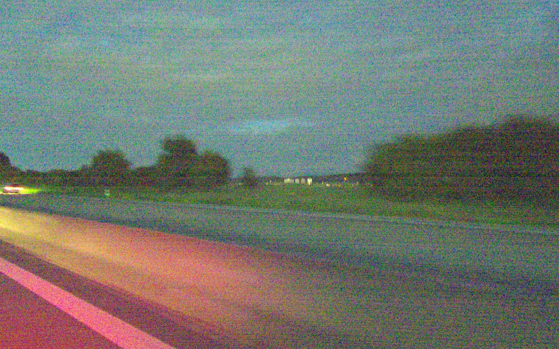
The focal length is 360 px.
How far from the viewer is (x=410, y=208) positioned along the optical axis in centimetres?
2290

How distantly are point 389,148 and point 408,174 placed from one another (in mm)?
2479

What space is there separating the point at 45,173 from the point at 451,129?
78.0 metres

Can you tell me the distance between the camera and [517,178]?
22253 mm

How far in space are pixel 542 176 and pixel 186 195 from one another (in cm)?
3103

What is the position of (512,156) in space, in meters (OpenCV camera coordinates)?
(13.41, -1.03, 22.05)

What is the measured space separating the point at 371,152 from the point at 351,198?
448 centimetres

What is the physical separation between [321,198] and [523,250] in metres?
24.6

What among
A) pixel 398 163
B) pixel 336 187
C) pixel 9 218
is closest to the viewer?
pixel 9 218

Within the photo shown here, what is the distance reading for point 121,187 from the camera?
52.7 m

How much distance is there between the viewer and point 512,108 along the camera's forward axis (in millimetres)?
22315

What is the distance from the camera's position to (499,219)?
19088mm

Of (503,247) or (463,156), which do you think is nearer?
(503,247)

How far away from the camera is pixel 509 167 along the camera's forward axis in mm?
22121

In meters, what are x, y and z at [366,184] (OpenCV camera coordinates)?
(7.86, 0.91, 33.90)

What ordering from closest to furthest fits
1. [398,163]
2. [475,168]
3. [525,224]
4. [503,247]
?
[503,247]
[525,224]
[475,168]
[398,163]

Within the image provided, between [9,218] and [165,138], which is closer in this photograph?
[9,218]

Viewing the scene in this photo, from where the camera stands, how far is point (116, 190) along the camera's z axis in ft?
171

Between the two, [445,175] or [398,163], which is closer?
[445,175]

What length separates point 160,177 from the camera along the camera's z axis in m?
44.9

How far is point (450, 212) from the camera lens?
2141 cm

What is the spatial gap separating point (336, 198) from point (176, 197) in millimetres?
17295

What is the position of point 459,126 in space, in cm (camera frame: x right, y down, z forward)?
(1208, -314, 2548)
